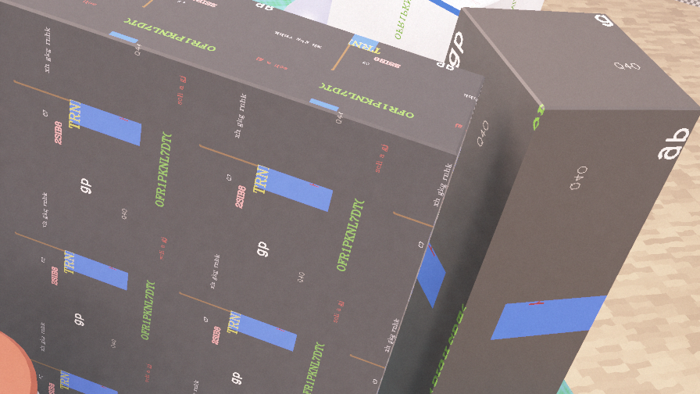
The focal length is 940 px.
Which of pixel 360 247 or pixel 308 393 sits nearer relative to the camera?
pixel 360 247

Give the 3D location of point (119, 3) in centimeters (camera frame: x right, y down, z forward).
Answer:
(-7.6, -6.4, 31.0)

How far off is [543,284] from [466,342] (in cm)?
3.9

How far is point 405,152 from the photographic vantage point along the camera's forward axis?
285 millimetres

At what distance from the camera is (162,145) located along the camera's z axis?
31.0 centimetres

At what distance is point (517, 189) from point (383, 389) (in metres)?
0.152

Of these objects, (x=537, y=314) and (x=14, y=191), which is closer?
(x=14, y=191)

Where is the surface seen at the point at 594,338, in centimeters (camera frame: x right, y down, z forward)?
(44.0, 25.6, 169.1)

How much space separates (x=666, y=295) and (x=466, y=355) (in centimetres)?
156.6

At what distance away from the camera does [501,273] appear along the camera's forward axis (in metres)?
0.356

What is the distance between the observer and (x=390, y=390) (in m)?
0.433

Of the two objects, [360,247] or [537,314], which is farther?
[537,314]

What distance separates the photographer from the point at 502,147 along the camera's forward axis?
0.333m

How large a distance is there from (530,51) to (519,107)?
0.029m

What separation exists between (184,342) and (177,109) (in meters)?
0.102

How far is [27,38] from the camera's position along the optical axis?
0.301m

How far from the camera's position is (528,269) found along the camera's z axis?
36.0 cm

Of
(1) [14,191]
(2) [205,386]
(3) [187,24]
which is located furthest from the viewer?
(2) [205,386]

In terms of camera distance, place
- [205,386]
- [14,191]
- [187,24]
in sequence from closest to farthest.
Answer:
[187,24], [14,191], [205,386]

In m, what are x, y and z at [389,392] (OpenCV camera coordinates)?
(0.018, 0.090, 0.434)

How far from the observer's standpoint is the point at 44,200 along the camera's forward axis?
1.111 ft

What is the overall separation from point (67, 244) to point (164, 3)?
3.86 inches

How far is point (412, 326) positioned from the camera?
409 mm
